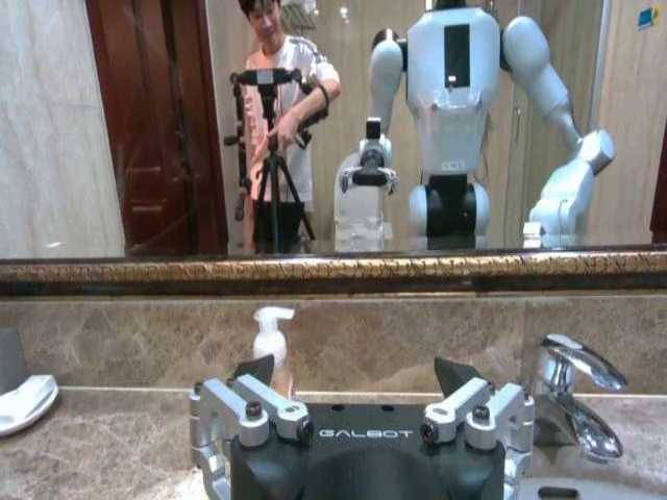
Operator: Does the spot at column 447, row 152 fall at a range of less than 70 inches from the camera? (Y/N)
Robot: Y
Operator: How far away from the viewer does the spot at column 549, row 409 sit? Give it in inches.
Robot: about 16 inches
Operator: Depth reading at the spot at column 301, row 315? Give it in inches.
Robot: about 21 inches
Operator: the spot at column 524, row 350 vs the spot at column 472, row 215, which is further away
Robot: the spot at column 472, row 215
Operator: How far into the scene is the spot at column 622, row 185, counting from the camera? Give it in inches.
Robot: about 64 inches
